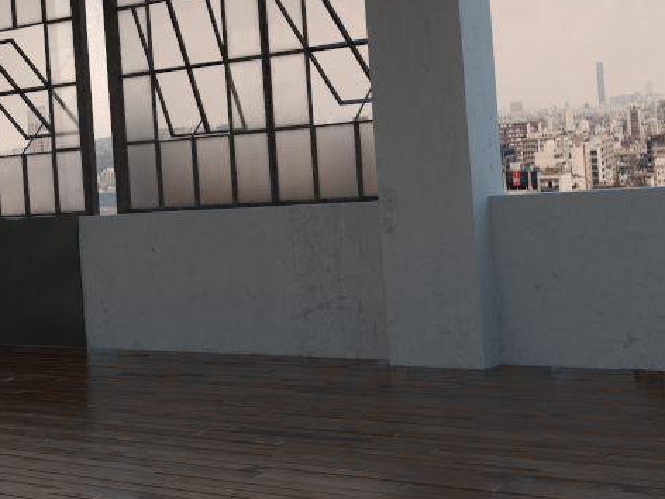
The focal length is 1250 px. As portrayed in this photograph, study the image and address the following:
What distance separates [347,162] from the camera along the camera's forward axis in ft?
23.9

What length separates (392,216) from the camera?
678 cm

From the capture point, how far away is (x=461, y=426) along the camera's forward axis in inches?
205

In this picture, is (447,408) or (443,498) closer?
(443,498)

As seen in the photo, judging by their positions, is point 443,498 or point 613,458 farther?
point 613,458

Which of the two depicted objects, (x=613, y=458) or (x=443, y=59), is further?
(x=443, y=59)

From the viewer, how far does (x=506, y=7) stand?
1413 inches

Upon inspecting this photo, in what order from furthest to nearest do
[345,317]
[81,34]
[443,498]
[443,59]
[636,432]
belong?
[81,34]
[345,317]
[443,59]
[636,432]
[443,498]

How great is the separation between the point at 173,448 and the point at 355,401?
1113 mm

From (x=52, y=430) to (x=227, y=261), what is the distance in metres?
2.30

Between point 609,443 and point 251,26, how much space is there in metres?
3.80

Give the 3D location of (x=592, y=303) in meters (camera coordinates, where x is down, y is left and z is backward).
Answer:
(0.27, -1.29, -6.41)

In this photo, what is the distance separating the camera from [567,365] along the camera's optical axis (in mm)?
6513

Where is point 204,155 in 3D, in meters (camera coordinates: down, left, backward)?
(-0.59, 0.81, -7.86)

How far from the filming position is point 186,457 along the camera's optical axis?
4.90 meters

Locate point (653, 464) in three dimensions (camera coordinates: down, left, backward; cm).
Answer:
(73, -108, -442)

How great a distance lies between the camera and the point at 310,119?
7.38 meters

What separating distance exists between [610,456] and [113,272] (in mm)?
4383

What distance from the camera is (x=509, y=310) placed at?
666 centimetres

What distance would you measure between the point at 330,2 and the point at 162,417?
2.61m

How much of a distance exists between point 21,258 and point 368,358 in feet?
9.36

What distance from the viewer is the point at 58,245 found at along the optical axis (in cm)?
842

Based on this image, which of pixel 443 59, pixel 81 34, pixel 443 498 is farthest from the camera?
pixel 81 34
